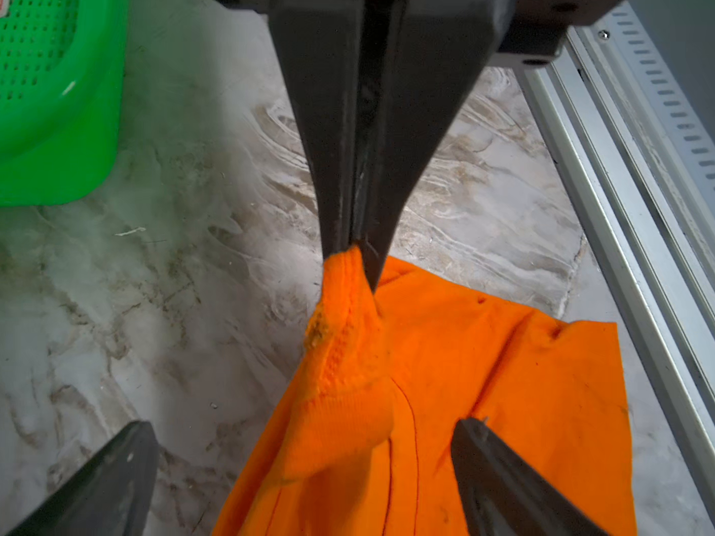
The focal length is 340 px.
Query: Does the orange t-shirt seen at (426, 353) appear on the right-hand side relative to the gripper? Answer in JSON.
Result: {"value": true}
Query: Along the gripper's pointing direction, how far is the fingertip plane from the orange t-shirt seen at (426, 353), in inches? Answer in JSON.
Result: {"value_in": 3.2}
